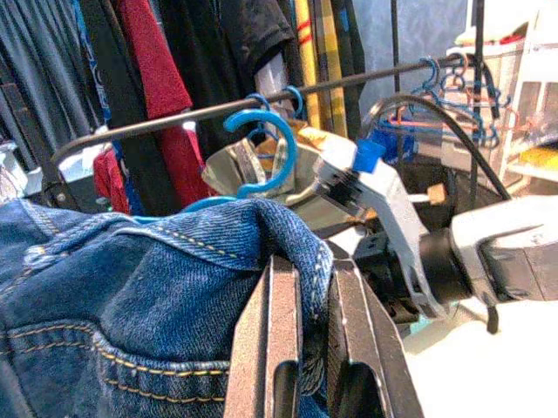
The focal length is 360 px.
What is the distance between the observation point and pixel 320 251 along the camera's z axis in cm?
8.9

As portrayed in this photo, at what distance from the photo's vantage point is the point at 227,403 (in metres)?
0.061

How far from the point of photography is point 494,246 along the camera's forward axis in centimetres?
20.7

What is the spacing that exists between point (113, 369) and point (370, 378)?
0.069 m

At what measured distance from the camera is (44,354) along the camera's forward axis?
0.115 meters

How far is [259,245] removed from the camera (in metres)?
0.102

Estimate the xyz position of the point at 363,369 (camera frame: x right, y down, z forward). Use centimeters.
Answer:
(1.5, 2.9, 6.4)

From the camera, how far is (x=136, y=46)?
2.302 feet

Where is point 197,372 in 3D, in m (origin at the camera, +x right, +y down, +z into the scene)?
(-0.022, 0.043, 0.092)

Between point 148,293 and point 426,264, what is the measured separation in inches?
7.39

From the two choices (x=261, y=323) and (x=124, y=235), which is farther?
(x=124, y=235)

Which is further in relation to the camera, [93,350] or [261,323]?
[93,350]

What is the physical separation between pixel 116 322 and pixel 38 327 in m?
0.038

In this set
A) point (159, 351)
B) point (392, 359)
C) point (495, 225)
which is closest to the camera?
point (392, 359)

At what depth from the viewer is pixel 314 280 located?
84 mm

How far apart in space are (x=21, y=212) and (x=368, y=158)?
0.590 ft

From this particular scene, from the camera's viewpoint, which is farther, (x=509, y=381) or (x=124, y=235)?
(x=509, y=381)

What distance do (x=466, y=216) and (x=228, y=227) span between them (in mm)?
190

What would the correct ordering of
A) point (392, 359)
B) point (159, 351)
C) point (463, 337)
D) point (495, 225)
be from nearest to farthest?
point (392, 359), point (159, 351), point (495, 225), point (463, 337)

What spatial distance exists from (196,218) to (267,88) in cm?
73.2

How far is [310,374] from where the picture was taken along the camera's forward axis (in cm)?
8.7

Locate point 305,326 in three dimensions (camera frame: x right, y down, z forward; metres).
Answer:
(0.006, 0.028, 0.083)

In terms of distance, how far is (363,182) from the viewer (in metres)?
0.214
